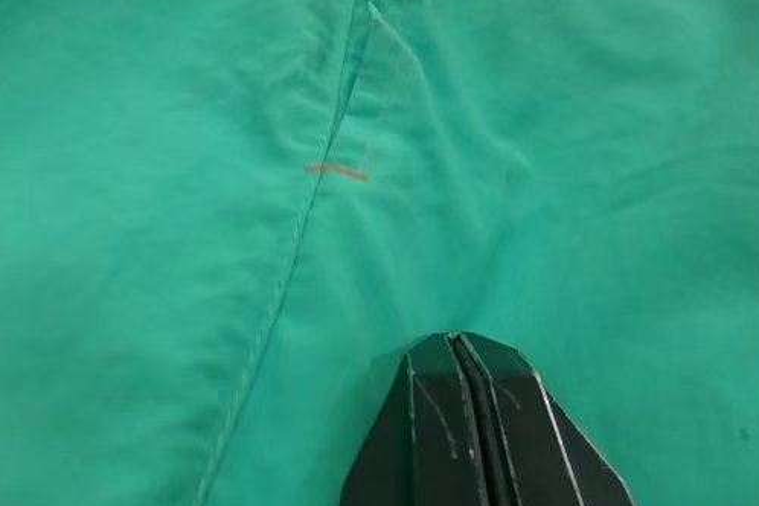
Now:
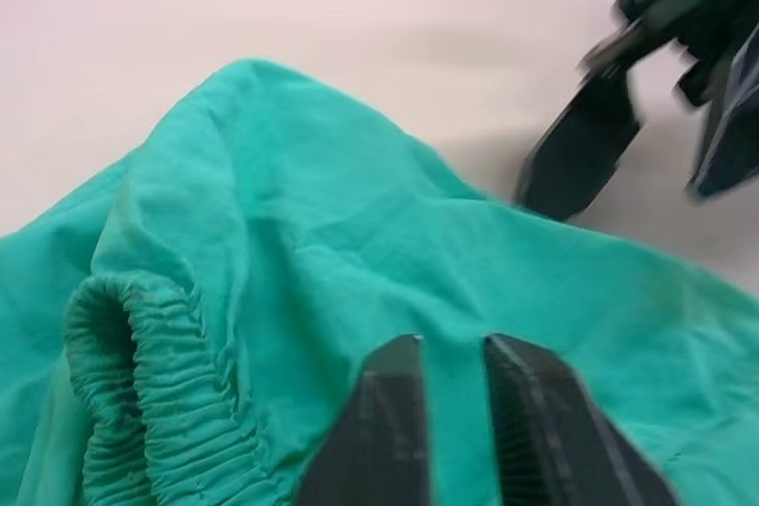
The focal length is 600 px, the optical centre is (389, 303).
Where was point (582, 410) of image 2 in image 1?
on the gripper
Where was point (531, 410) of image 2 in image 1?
on the gripper
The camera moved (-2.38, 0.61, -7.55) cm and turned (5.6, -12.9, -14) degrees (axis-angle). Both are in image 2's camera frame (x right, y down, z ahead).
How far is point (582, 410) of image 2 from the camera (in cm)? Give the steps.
In image 1: it moves with the camera, so can't triangulate
Estimated depth ≈ 7.1 cm
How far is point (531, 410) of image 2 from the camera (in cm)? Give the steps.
In image 1: it moves with the camera, so can't triangulate
Estimated depth ≈ 7.1 cm
